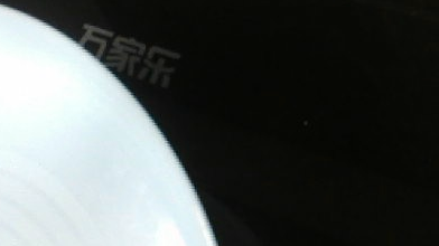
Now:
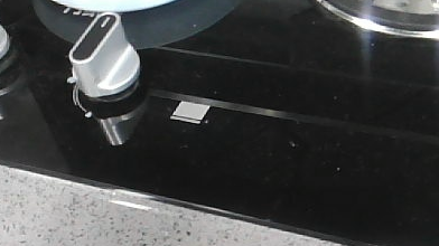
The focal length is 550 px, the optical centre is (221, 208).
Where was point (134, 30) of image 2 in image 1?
[191, 125]
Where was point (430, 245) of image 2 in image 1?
out of view
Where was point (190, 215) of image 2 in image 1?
out of view
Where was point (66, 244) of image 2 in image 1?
out of view
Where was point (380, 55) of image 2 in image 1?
out of view
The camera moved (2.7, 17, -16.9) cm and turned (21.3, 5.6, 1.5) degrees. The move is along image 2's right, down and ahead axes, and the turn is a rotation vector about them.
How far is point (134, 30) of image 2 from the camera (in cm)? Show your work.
Same point in image 1: (191, 125)
Lens distortion: small
Corrected for the turn = (191, 125) rotated by (-21.3, -5.6, -1.5) degrees = (136, 334)
Parallax in y = 334 - 30 = 304 px
Pixels from centre = 334 - 208 = 126 px
Depth = (focal length * move down - pixels from centre * move ahead) / parallax = (550 * 17 - 126 * (-16.9)) / 304 = (9350 - (-2129.4)) / 304 = 11479.4 / 304 = 37.8 cm
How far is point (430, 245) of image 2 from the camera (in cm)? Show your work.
Same point in image 1: out of view, so can't triangulate
Depth: about 26.8 cm
